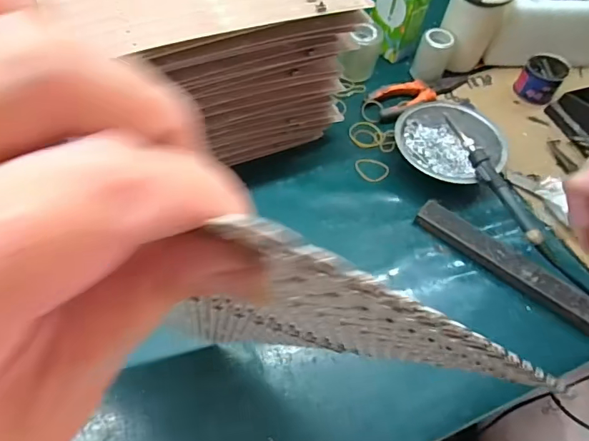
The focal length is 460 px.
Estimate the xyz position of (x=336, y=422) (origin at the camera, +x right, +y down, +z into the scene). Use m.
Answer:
(0.035, 0.175, 0.403)

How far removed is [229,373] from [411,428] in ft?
0.539

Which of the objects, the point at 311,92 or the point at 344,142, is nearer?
the point at 311,92

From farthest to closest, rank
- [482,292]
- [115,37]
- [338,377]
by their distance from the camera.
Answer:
[482,292] → [338,377] → [115,37]

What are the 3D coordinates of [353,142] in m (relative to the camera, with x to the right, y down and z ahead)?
(0.074, -0.100, 0.590)

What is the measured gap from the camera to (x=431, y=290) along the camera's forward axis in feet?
1.646

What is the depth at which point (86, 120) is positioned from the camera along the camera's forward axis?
0.073m

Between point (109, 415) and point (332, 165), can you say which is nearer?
point (109, 415)

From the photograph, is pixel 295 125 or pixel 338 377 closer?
pixel 338 377

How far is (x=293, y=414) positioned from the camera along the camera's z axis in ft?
1.332

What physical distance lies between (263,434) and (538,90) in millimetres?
550

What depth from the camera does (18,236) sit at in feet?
0.198

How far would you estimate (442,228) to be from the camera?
520 mm

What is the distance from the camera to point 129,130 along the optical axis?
79mm

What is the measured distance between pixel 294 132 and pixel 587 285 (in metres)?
0.340

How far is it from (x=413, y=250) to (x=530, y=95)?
299 millimetres

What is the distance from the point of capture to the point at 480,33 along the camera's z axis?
2.063 ft

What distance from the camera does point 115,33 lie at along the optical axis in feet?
1.167

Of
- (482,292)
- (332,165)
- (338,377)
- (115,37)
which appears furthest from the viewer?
(332,165)

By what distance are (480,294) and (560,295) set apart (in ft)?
0.244

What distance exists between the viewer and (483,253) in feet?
1.663

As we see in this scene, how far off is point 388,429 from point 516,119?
1.478 ft

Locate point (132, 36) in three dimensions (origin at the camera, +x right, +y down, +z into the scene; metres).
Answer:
(-0.130, -0.148, 0.356)
